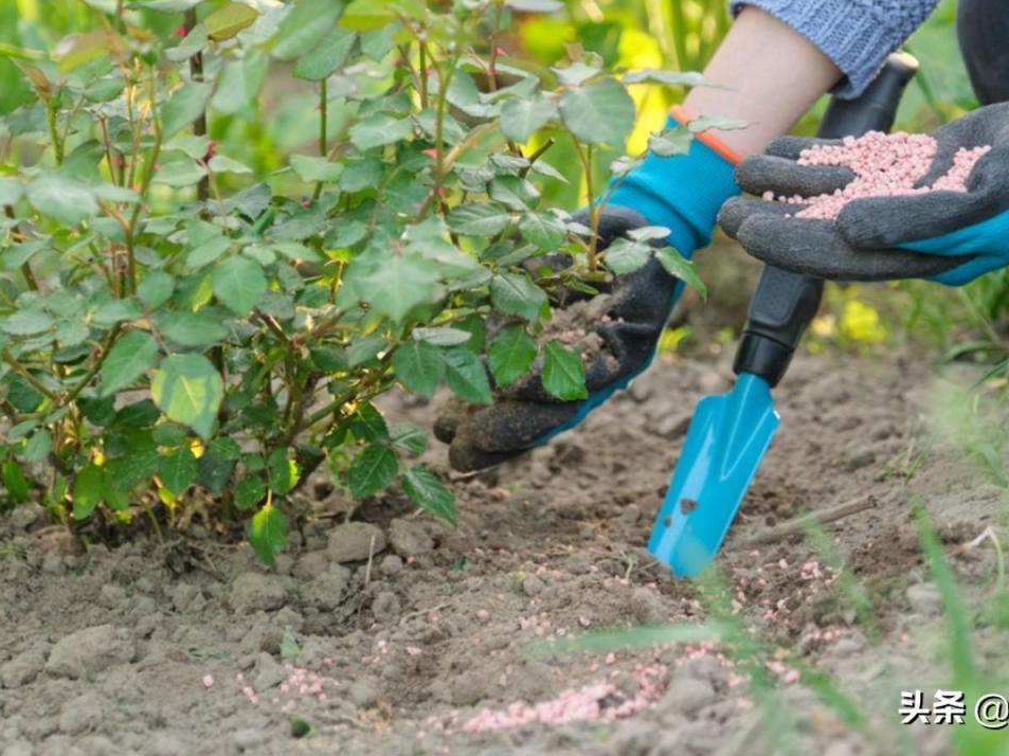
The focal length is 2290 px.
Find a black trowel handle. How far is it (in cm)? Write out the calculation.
Position in the image: (805, 292)
Edge pixels: (753, 374), (894, 54)
Apparent span = √((894 − 753)² + (374 − 54)²) = 350 px
Physical span ≈ 17.7 cm
Distance from the camera = focal length × physical span / apparent span = 2290 × 17.7 / 350 = 115.8 cm
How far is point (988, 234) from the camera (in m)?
1.030
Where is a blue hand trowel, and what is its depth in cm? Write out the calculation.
Position in the image: (758, 372)
Edge pixels: (673, 571), (897, 54)
Apparent span = √((897 − 673)² + (571 − 54)²) = 563 px
Physical span ≈ 28.3 cm
Distance from the camera = focal length × physical span / apparent span = 2290 × 28.3 / 563 = 115.1 cm
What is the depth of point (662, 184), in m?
1.144
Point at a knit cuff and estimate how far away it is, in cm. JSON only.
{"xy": [823, 21], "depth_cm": 114.5}
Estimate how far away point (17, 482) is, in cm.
109.5
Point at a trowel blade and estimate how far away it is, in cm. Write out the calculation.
Position in the image: (714, 474)
Edge pixels: (671, 570), (757, 375)
Apparent span = √((757 − 671)² + (570 − 375)²) = 213 px
Physical span ≈ 10.6 cm
Distance from the camera = focal length × physical span / apparent span = 2290 × 10.6 / 213 = 114.0 cm
